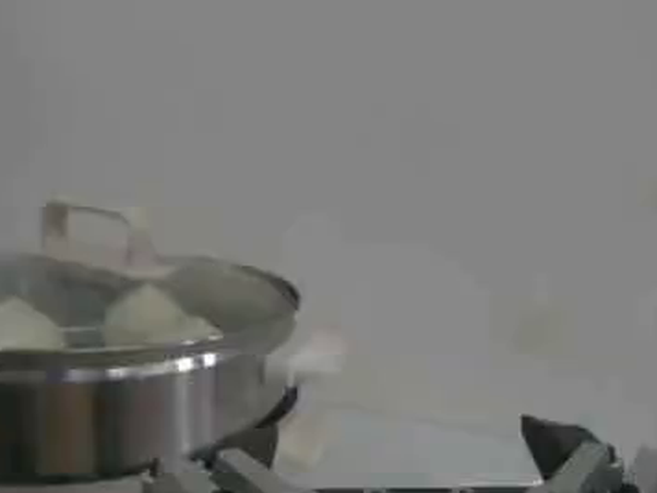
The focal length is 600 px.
| estimated 3D distance, the covered steamer at pixel [39, 407] to the point at [576, 60] | 60.9 centimetres |
| the point at [526, 344] to the point at [584, 268] dist | 11.4 centimetres |
| depth to the point at [584, 268] | 68.1 centimetres |
| distance the point at [226, 220] to the point at [218, 357] | 46.7 centimetres |
| the point at [107, 458] / the point at [294, 119] distance | 52.2 centimetres |
| camera depth of the covered steamer at pixel [39, 407] | 30.5 centimetres |
